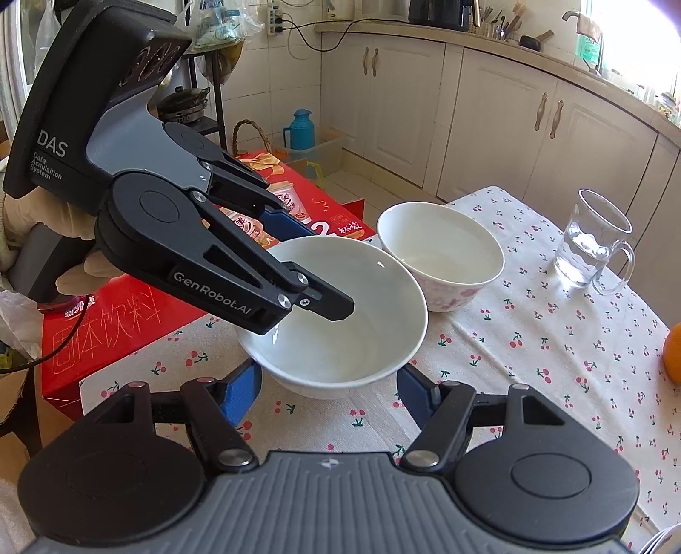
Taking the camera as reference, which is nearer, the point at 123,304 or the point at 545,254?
the point at 123,304

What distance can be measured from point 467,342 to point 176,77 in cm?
147.6

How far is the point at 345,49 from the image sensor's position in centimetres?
121.7

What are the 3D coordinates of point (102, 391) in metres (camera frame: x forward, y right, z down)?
(0.191, -0.177, 0.076)

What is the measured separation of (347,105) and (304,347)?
1.606 metres

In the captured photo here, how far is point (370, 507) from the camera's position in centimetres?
4.2

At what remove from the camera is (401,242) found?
27.9 cm

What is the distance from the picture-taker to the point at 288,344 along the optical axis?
6.78 inches

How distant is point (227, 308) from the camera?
107 millimetres

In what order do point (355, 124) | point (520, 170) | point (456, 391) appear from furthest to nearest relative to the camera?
point (355, 124)
point (520, 170)
point (456, 391)

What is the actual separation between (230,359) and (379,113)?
1431 mm

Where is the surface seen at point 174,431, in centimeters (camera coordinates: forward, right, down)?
(18.1, -10.5, 9.3)

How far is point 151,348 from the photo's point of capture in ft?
0.737

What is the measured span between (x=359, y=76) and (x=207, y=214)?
5.051 ft

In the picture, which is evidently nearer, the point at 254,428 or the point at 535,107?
the point at 254,428

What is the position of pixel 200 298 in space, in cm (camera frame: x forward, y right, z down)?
(9.9, -4.3, 0.2)

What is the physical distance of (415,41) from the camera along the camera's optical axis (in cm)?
93.6

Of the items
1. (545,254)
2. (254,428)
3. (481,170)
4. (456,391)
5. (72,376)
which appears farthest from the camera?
(481,170)

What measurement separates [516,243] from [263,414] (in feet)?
1.113

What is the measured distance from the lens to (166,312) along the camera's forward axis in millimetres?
284

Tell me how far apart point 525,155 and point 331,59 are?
1.096 metres

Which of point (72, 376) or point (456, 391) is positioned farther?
point (72, 376)

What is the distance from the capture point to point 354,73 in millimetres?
1271
